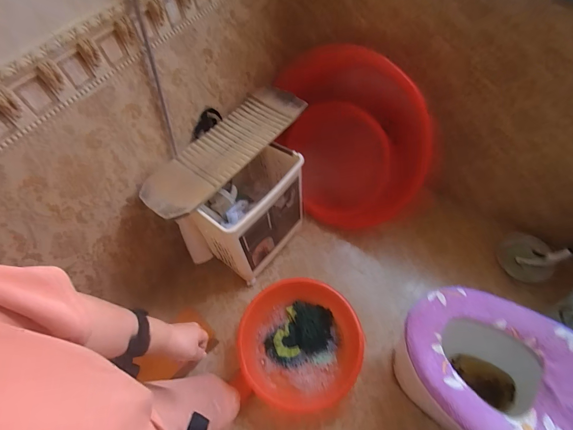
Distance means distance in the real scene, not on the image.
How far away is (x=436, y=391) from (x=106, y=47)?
1111mm

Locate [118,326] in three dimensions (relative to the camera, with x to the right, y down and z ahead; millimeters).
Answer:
(-215, 143, 402)

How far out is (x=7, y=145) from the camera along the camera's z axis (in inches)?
26.06

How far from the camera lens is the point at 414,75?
1230 millimetres

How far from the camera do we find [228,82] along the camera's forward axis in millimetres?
1122

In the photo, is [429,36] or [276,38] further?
[276,38]

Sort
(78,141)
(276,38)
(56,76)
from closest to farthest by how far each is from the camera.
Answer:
(56,76)
(78,141)
(276,38)

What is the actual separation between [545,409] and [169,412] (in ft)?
2.769

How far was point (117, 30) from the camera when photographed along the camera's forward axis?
72.5 cm

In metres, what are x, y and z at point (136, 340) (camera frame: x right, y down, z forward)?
(-0.206, 0.173, 0.431)

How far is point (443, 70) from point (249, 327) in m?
1.195

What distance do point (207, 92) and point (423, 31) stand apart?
0.784 meters

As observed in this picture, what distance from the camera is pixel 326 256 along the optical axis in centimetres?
143.2

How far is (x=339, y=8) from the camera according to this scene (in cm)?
119.2

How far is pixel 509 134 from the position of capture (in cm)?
114.0

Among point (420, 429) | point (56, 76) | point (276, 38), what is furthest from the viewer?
point (276, 38)

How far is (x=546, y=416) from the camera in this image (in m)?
0.734

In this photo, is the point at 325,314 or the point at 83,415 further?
the point at 325,314

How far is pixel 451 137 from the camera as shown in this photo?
1.290 metres

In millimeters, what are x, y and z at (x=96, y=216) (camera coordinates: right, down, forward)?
(-571, 5, 945)

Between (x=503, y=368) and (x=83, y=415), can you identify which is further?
(x=503, y=368)

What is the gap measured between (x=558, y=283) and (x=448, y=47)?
995mm

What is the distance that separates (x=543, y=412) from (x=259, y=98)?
1.244 m
